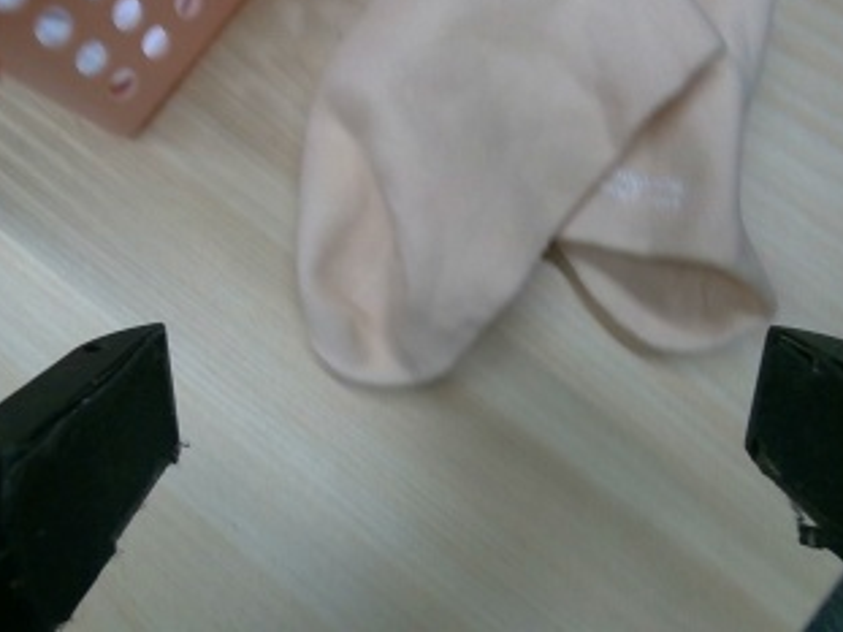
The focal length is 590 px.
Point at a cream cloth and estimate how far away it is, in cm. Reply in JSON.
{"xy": [500, 82], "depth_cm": 18.2}
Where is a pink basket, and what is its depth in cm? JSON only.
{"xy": [101, 42], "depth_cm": 15.0}
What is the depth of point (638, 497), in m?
0.17
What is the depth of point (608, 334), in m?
0.18
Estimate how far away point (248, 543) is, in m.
0.18
